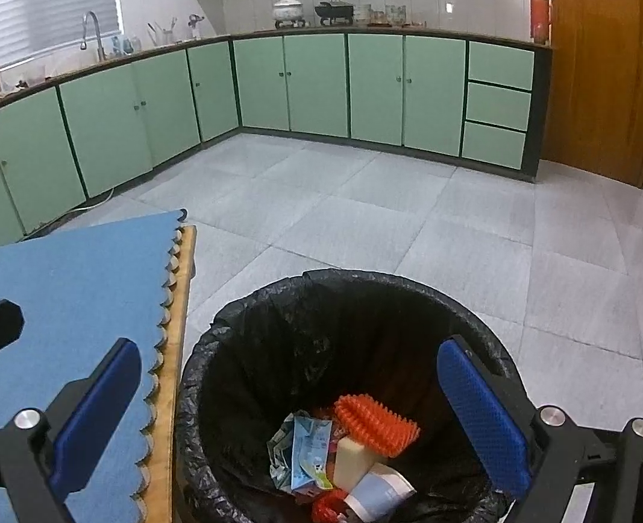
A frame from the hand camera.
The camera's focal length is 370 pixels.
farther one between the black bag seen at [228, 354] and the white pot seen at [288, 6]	the white pot
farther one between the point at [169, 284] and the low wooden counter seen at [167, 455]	the point at [169, 284]
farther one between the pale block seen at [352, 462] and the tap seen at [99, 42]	the tap
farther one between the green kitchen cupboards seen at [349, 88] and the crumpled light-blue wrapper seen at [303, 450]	the green kitchen cupboards
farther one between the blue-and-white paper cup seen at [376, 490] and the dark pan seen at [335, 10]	the dark pan
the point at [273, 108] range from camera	246.6 cm
